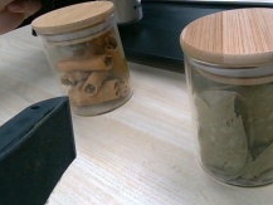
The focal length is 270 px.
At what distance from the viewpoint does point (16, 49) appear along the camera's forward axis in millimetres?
448

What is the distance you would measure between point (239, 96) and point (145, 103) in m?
0.14

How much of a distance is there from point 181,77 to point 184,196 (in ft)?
0.51

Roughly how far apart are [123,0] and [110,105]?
0.21 m

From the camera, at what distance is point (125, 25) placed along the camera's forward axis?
0.42 metres

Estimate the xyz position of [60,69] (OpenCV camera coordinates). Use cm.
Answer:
(-6.0, -2.7, 23.2)

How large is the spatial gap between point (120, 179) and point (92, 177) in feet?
0.07

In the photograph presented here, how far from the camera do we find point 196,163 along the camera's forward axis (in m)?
0.19

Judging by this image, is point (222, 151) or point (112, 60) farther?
point (112, 60)

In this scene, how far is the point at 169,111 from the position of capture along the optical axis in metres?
0.24

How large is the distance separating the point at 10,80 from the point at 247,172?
288mm

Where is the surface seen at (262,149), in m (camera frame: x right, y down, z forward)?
(0.068, 0.026, 0.142)

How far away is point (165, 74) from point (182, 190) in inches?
6.19

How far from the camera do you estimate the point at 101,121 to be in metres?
0.25

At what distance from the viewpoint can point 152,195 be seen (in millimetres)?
173

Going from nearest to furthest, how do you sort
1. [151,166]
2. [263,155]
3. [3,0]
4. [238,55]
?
1. [238,55]
2. [263,155]
3. [151,166]
4. [3,0]

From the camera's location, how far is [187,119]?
229mm

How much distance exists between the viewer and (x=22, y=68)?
0.37m

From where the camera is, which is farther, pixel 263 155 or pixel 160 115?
pixel 160 115

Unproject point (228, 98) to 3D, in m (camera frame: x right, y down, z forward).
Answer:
(0.045, -0.002, 0.130)

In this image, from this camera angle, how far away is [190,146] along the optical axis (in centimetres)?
20.2

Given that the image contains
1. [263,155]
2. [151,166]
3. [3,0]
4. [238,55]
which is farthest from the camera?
[3,0]
